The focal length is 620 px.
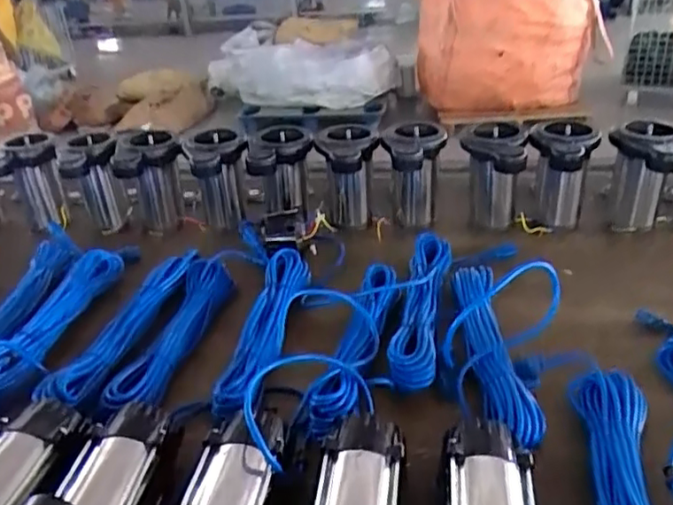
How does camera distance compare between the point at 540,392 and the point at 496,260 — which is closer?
the point at 540,392

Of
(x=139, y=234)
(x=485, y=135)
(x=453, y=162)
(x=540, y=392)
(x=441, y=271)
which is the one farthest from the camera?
(x=453, y=162)

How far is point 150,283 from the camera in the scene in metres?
1.061

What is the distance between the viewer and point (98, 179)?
1.319m

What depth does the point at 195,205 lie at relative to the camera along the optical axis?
55.04 inches

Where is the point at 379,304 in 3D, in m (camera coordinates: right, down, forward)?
(0.066, 0.080, 0.960)

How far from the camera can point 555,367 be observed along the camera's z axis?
0.859m

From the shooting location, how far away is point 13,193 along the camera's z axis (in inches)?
53.35

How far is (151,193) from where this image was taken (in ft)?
4.437

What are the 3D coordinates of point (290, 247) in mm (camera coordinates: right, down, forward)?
(-83, -9, 1140)

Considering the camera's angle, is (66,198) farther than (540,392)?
Yes

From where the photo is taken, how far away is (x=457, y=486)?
0.643 metres

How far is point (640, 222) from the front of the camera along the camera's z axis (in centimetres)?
118.6

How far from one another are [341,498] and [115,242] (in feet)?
3.067

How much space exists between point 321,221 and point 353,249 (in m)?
0.124

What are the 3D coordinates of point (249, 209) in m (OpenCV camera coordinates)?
(-0.208, -0.102, 1.483)

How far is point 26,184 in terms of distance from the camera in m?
1.338

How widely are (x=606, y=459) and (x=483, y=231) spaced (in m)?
0.571

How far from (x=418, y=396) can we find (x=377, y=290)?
20.8 cm

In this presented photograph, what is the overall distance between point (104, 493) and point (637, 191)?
40.05 inches

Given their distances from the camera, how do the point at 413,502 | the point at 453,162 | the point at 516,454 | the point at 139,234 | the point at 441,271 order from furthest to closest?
the point at 453,162, the point at 139,234, the point at 441,271, the point at 413,502, the point at 516,454

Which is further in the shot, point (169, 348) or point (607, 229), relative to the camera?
point (607, 229)

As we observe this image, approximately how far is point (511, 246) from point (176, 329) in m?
0.624
